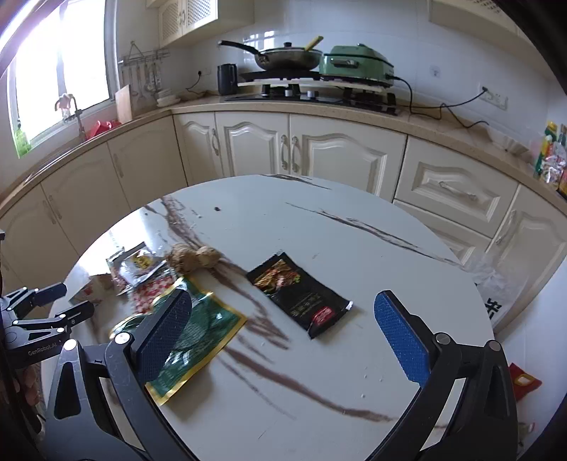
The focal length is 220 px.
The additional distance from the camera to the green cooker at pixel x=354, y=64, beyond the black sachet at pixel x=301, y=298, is 33.1 cm.
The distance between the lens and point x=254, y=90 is 120.2 cm.
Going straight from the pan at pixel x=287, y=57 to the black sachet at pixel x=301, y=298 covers 90.7 cm.
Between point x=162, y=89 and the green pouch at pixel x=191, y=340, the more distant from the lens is point x=162, y=89.
